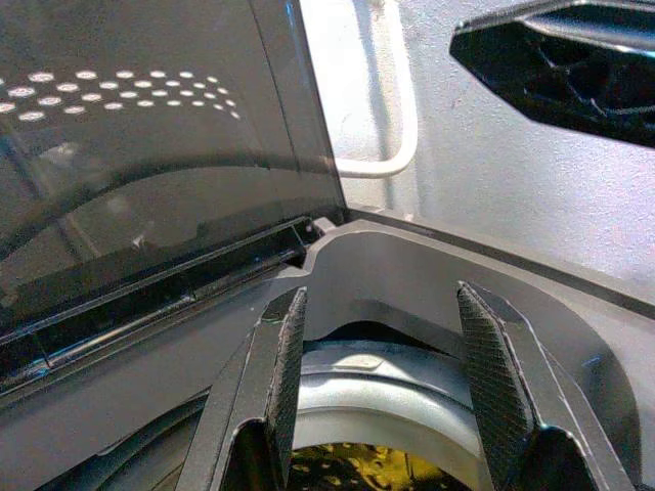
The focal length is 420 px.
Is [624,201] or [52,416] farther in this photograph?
[624,201]

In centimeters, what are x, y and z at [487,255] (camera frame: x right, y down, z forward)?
(10.4, 0.7, 27.8)

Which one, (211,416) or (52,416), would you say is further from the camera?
(52,416)

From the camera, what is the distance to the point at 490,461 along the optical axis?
8.3 centimetres

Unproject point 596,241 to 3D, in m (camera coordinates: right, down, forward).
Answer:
(0.352, -0.004, 0.551)

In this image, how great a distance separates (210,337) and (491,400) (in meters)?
0.256

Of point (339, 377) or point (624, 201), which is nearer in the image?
point (339, 377)

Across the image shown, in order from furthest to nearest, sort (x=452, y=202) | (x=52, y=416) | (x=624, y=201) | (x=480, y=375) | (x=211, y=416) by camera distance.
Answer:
(x=452, y=202), (x=624, y=201), (x=52, y=416), (x=480, y=375), (x=211, y=416)

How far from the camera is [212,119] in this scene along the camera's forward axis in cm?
31.7

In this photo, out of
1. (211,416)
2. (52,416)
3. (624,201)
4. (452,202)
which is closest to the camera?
(211,416)

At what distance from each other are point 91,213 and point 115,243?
2.6 centimetres

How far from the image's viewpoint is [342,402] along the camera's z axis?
0.373 m

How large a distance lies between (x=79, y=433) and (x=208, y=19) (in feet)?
0.981

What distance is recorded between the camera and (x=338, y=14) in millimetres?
541

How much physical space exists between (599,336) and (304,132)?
263 millimetres

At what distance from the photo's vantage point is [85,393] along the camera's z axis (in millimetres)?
266

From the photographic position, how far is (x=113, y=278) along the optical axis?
29.6 centimetres

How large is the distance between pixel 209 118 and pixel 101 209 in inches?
4.00

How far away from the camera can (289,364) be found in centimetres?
8.3

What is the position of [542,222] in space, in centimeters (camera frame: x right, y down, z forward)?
(30.3, -3.2, 59.5)

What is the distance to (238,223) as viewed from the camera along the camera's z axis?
1.123ft

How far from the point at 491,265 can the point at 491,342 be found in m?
0.192

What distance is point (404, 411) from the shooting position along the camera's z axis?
1.203ft
